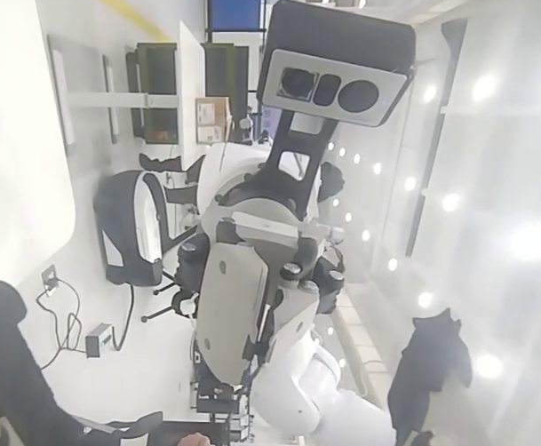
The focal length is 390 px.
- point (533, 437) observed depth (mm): 4291
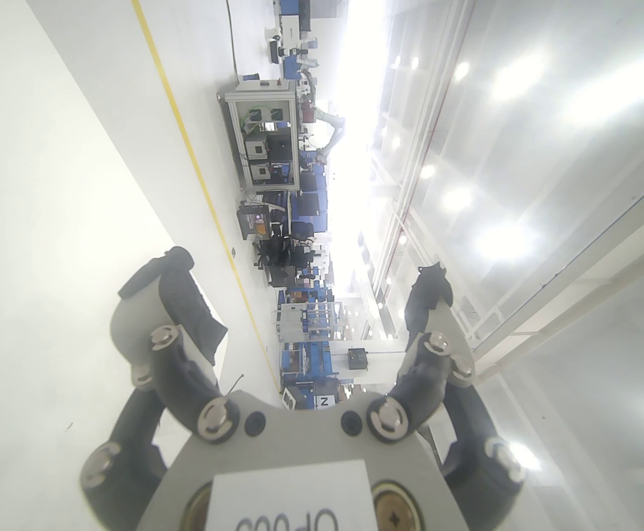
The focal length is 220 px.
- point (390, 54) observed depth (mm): 5145
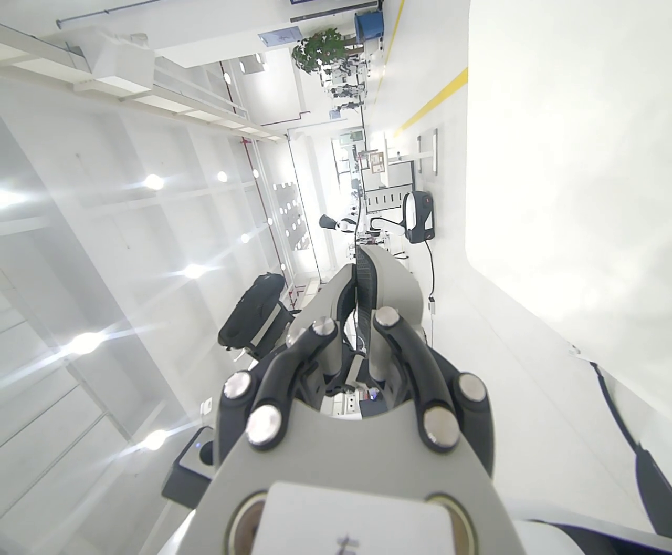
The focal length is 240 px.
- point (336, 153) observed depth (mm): 7622
